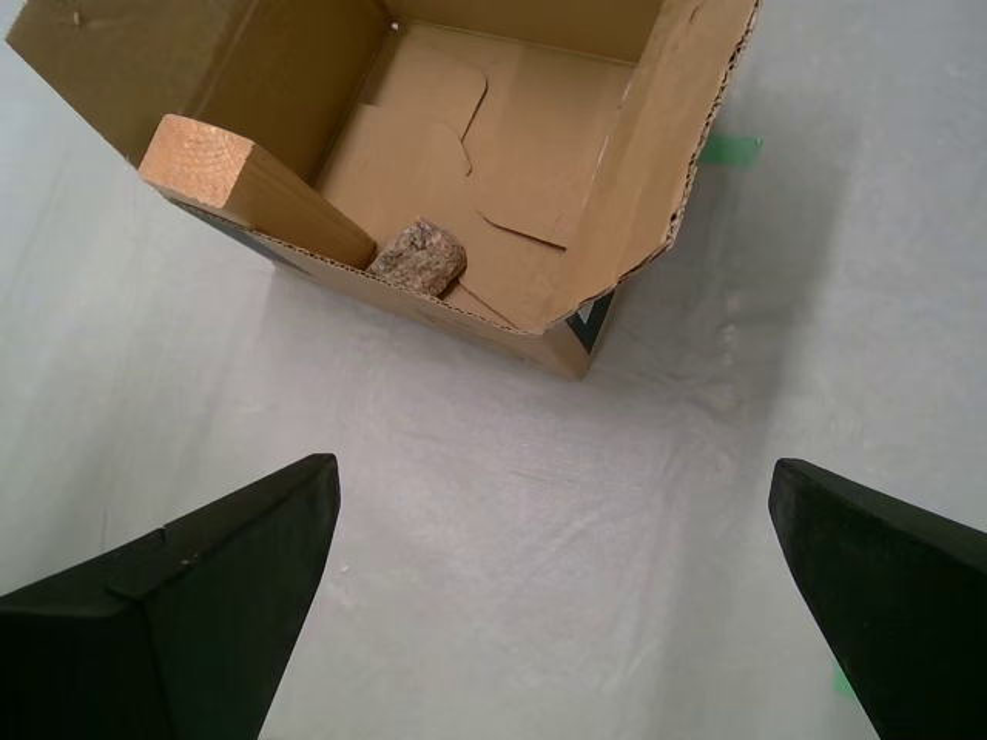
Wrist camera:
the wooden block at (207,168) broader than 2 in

nope

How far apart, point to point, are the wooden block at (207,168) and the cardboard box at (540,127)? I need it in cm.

about 20.0 cm

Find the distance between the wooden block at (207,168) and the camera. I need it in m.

about 0.285 m

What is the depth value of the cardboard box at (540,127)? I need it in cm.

about 38.0 cm

